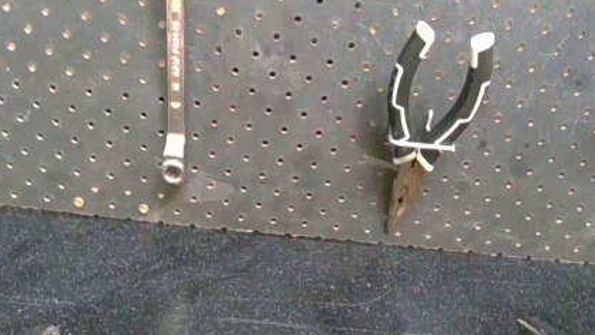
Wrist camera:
The z-distance from the camera to the wrench @ x=174, y=68 is thirty-two centimetres.
The camera sees point x=21, y=136 at a depth of thirty-four centimetres.
The segment joining point x=571, y=252 and the wrench @ x=174, y=68 has a length of thirty-six centimetres.
The z-distance from the camera to point x=23, y=113 is thirty-three centimetres.
